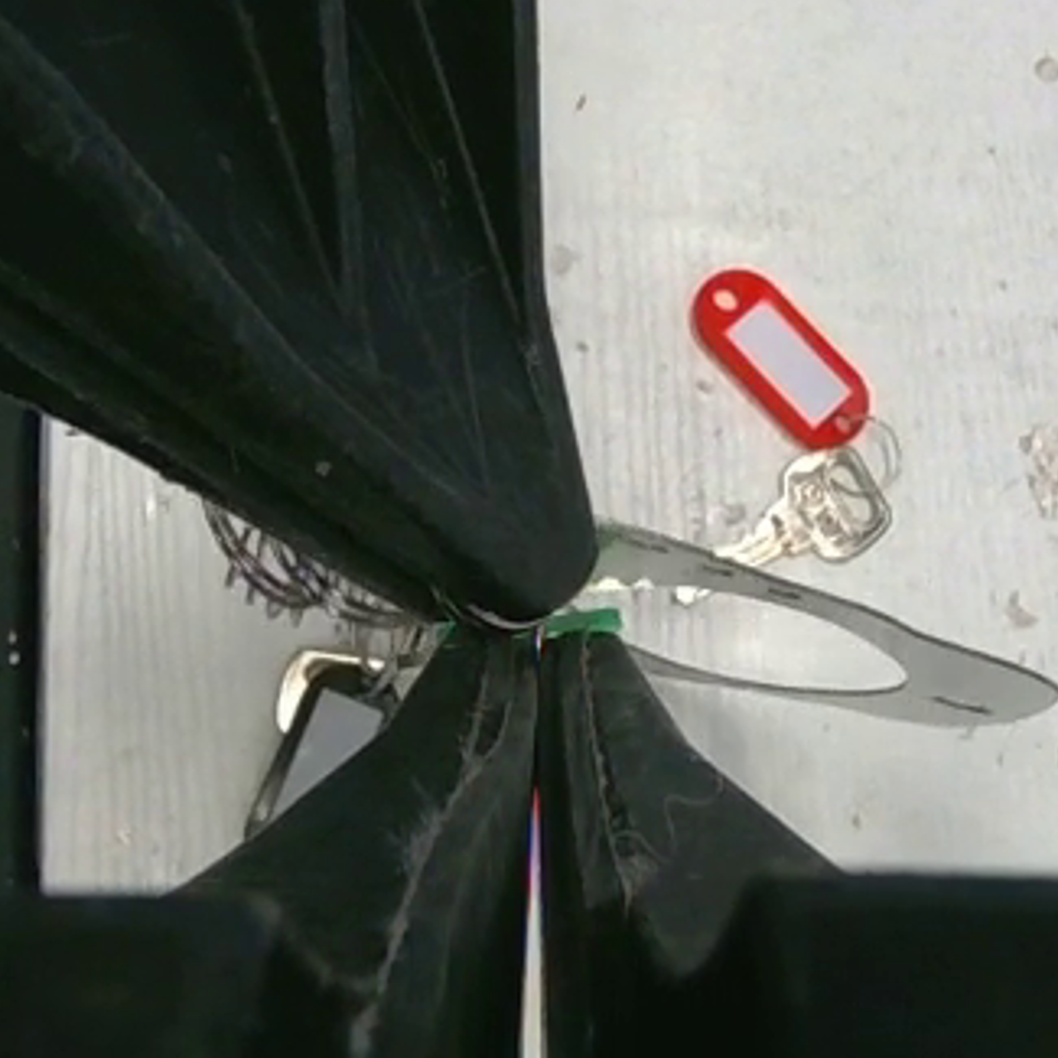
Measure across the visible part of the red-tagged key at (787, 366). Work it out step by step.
Actual size ≈ 4.9 cm
Edges: (707, 282), (852, 435)
Apparent size = √((852 − 707)² + (435 − 282)²) = 211 px
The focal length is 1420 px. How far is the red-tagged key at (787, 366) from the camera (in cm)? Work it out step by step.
Distance = focal length × actual size / apparent size = 1420 × 4.9 / 211 = 33.0 cm
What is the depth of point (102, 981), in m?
0.04
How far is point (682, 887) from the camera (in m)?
0.08
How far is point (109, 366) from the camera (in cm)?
10.4
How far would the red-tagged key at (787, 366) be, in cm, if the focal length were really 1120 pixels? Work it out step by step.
Distance = focal length × actual size / apparent size = 1120 × 4.9 / 211 = 26.0 cm
